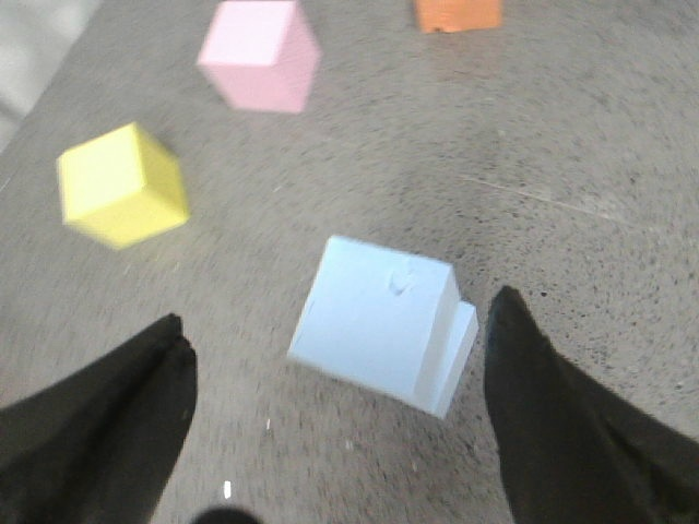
nearer of point (480, 381) and point (256, 285) ... Point (480, 381)
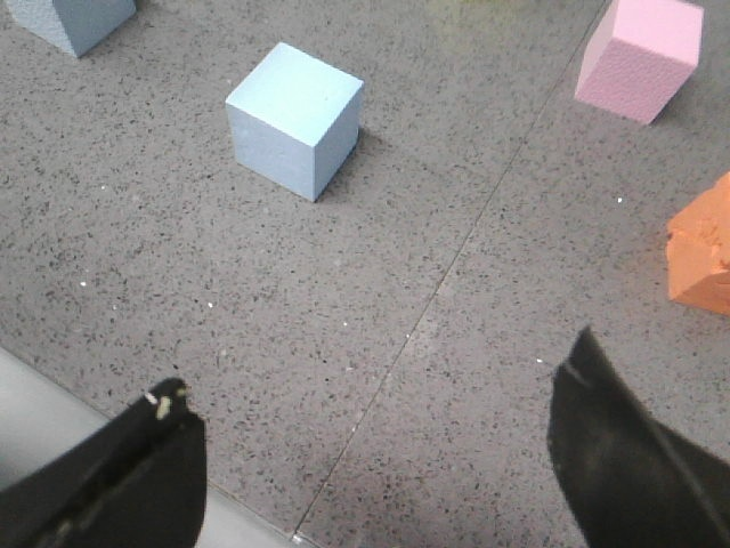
nearer of point (546, 217) and point (479, 22) ... Point (546, 217)
